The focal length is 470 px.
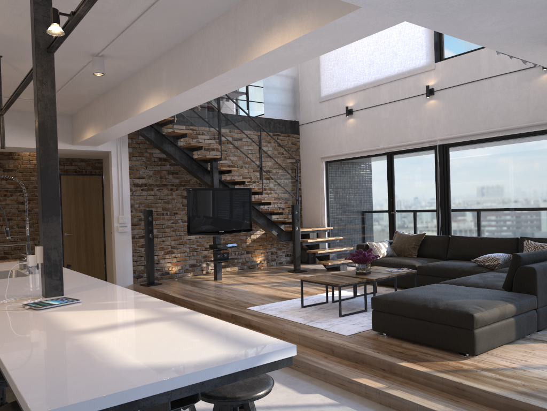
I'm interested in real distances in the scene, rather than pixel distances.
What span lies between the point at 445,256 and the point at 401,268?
1176 millimetres

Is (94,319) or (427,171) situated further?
(427,171)

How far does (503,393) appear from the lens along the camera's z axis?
2888 millimetres

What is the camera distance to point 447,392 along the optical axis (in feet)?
10.3

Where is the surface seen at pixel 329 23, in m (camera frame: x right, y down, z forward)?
(0.32, -1.08, 2.71)

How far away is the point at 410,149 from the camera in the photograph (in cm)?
778

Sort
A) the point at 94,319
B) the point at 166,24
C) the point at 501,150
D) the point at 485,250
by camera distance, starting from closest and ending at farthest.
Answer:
the point at 94,319 < the point at 166,24 < the point at 485,250 < the point at 501,150

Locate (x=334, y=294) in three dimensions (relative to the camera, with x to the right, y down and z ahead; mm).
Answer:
(801, 1069, 6202)

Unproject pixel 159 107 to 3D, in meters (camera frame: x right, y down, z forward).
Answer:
(-1.15, -1.06, 4.79)

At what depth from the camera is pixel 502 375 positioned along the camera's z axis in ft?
10.4

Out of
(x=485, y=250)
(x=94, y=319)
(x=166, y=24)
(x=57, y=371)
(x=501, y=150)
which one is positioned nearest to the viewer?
(x=57, y=371)

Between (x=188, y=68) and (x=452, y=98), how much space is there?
14.9ft

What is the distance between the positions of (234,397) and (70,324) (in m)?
0.78

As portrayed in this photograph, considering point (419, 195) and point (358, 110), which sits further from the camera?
point (358, 110)

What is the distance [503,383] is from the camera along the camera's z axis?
3.03 m

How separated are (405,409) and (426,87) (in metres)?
5.50

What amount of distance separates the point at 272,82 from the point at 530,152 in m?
4.98

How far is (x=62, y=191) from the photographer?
8.77m

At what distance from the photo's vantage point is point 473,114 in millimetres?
6831

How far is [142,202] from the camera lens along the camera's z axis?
7.88m

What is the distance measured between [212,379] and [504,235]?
6197mm

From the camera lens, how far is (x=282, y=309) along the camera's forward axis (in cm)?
541

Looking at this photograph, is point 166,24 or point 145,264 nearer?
point 166,24
